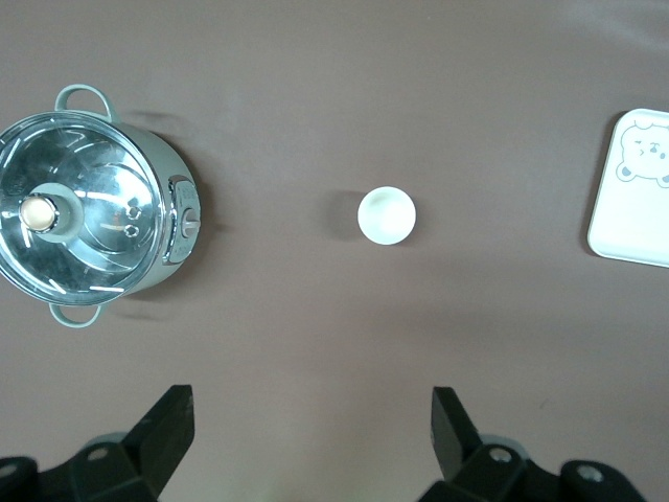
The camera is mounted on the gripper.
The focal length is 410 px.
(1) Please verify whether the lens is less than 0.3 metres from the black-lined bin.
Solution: I don't see any black-lined bin in this image.
(2) distance from camera to point (x=374, y=158)?
Solution: Looks like 0.613 metres.
(3) Please compute the straight-line distance between the cream bear-printed tray at pixel (x=632, y=200) and point (x=175, y=287).
Solution: Roughly 0.718 metres.
